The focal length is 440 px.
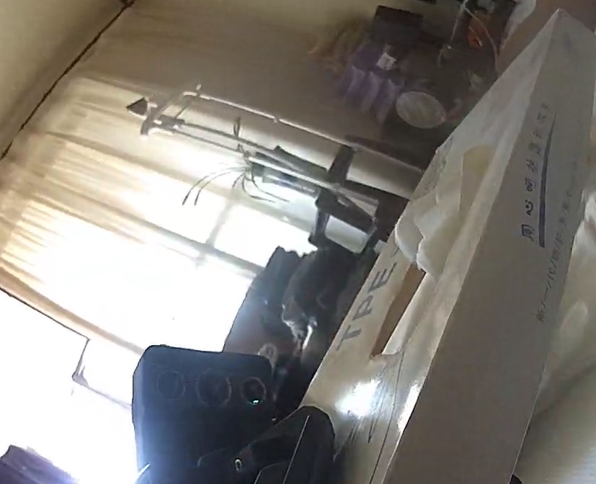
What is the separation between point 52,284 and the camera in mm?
2381

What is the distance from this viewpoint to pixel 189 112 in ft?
7.824

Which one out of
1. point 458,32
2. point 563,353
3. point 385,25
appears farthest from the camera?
point 385,25

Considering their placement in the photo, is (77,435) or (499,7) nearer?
(499,7)

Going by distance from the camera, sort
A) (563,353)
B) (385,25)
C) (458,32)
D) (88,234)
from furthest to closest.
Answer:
(88,234) → (385,25) → (458,32) → (563,353)

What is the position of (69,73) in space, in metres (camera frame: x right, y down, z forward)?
(-1.642, -1.216, 2.692)

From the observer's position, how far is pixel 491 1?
1.413 meters

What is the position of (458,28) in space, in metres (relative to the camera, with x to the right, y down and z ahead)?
(0.500, -0.749, 1.327)

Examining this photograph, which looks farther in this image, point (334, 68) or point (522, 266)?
point (334, 68)

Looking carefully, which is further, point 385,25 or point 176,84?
point 176,84

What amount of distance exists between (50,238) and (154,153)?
32.07 inches

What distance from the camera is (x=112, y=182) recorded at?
2.497 meters

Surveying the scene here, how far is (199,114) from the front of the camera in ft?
7.778

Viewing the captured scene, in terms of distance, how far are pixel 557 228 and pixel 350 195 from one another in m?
1.548

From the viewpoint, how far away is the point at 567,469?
0.312 m

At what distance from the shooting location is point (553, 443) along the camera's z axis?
353 millimetres

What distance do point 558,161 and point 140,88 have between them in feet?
9.283

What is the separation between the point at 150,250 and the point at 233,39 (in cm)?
130.5

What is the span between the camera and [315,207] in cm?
192.0

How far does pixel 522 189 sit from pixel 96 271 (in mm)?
2596

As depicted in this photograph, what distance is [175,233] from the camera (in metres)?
2.370

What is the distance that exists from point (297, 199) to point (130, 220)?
1062 millimetres

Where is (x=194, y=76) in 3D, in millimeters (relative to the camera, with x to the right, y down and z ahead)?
(-632, -970, 2446)
